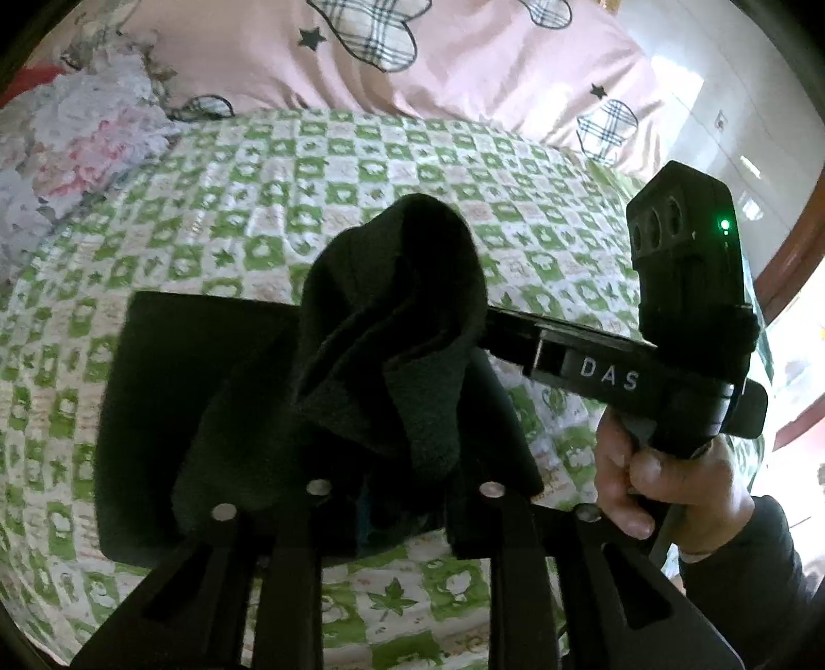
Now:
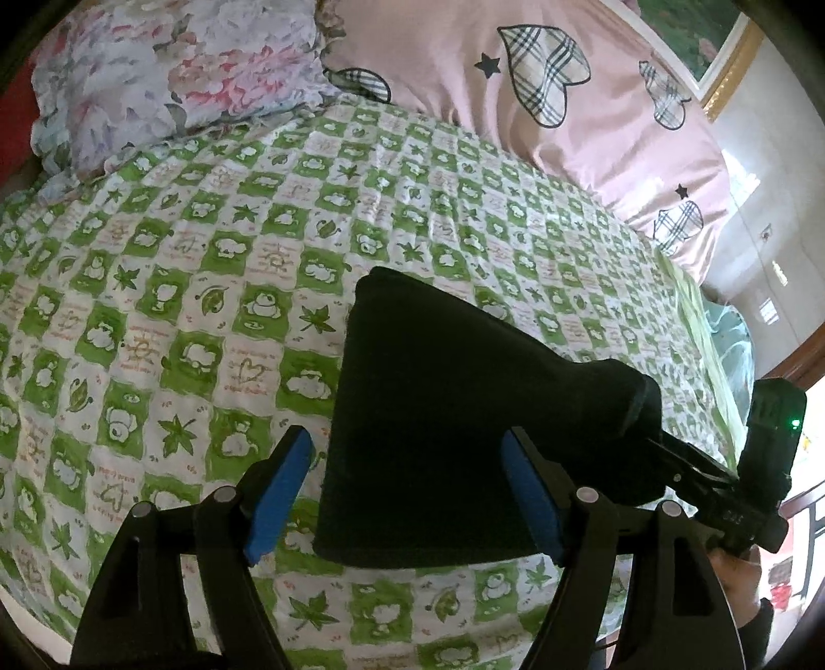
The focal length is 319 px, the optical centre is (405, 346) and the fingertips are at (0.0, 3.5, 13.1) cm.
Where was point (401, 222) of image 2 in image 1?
[220, 231]
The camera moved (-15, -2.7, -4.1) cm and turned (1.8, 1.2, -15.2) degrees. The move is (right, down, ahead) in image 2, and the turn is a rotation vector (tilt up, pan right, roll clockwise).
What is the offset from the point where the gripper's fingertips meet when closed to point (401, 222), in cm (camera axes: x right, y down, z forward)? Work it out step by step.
Same point in image 1: (220, 231)
Lens distortion: too large to triangulate
Depth ≈ 30.3 cm
Right of the camera ≈ -0.4 cm
Down from the camera ≈ -12.4 cm
Offset = (right, down, depth) − fingertips = (-0.4, -12.4, 30.3) − (0.0, 3.5, 13.1) = (-0.4, -15.9, 17.2) cm
If I closed now, would that point be between the fingertips? no
